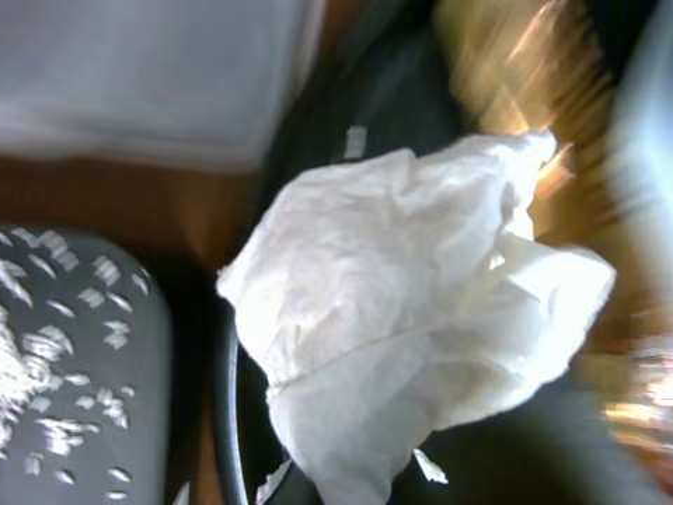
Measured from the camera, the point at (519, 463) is 15.3cm away.
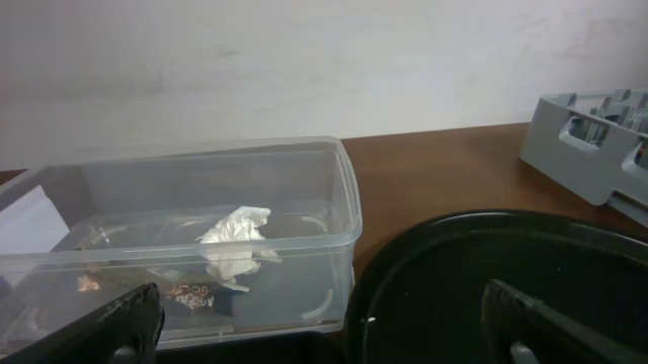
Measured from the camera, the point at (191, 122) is 58.0cm away.
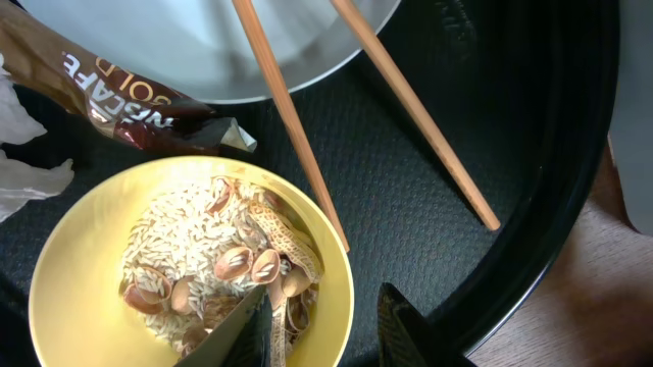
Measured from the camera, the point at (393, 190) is 18.2cm away.
